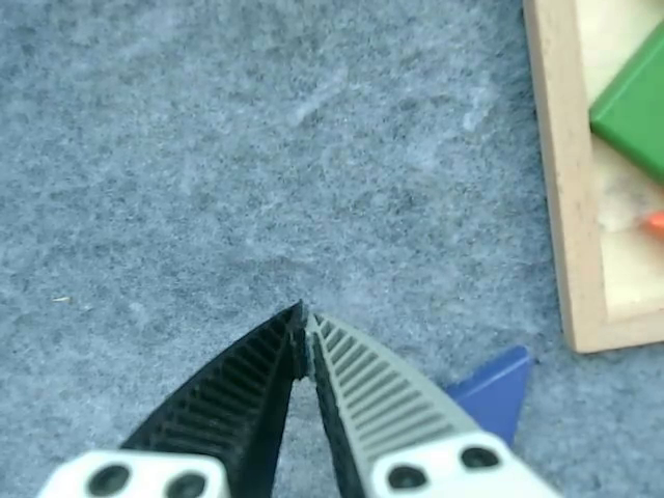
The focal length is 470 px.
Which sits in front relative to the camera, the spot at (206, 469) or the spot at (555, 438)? The spot at (206, 469)
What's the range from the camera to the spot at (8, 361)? 15.6 centimetres
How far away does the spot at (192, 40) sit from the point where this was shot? 12.8 centimetres
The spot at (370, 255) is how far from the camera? 13.8 centimetres
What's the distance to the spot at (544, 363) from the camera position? 14.1 centimetres
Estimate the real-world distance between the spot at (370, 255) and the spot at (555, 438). 8.1 centimetres
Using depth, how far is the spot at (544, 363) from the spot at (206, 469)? 11.0 centimetres
